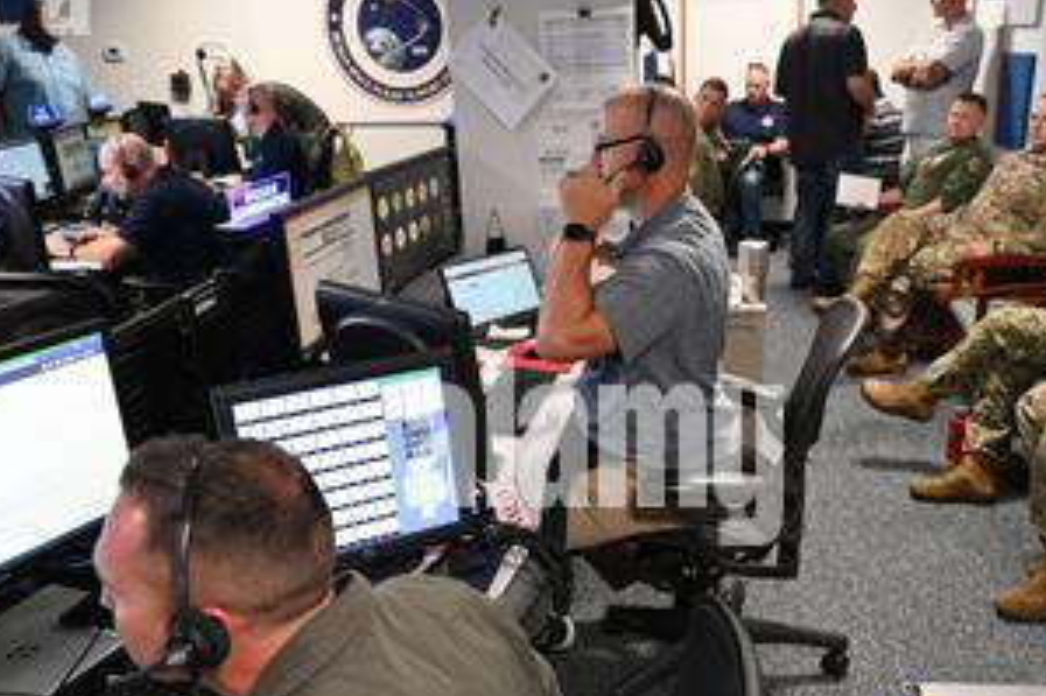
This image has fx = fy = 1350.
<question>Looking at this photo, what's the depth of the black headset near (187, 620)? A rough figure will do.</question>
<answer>approx. 147 cm</answer>
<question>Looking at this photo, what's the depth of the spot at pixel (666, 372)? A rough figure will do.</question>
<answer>approx. 273 cm</answer>
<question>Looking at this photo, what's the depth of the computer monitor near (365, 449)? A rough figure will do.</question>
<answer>approx. 206 cm</answer>
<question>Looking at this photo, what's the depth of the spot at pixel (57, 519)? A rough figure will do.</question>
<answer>approx. 195 cm</answer>
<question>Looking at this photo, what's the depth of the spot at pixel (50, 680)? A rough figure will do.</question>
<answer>approx. 188 cm</answer>
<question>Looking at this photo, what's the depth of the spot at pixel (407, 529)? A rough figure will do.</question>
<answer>approx. 214 cm</answer>
